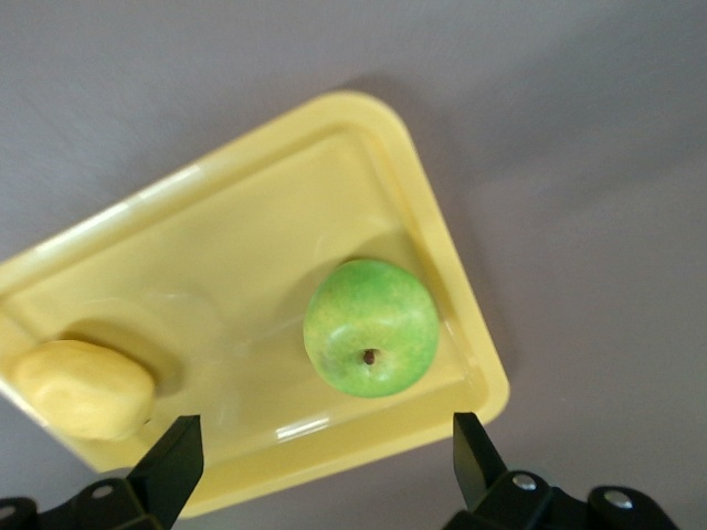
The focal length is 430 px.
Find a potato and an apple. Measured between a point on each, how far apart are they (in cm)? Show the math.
Potato: pixel (84, 389), depth ≈ 28.7 cm
Apple: pixel (371, 326), depth ≈ 23.1 cm
Offset across the image ≈ 19.9 cm
Depth offset = 28.7 - 23.1 = 5.6 cm
Distance = √(offset across the image² + depth offset²) = √(19.9² + 5.6²) = 20.7 cm
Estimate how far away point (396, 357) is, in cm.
23.8
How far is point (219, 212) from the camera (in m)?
0.268
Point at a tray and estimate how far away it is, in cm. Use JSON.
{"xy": [276, 221], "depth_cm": 27.1}
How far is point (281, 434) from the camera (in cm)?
36.9
